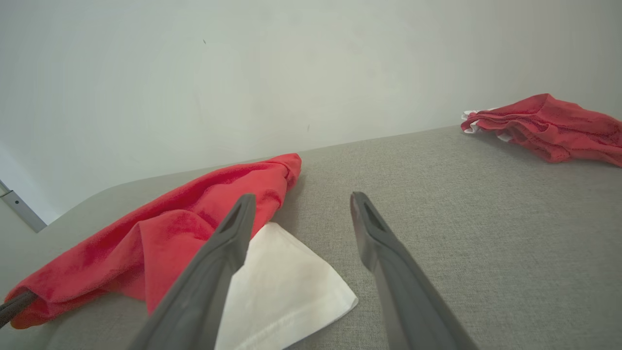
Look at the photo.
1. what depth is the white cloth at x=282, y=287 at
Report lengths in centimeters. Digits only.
19.9
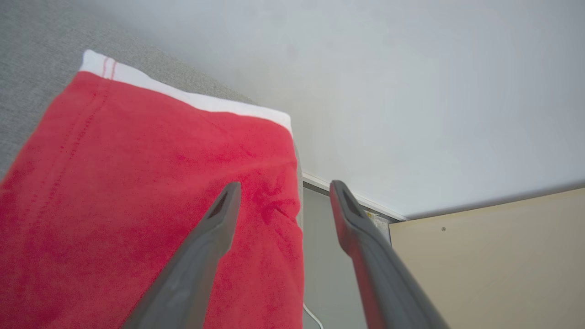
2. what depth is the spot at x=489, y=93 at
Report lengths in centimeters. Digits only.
35.5
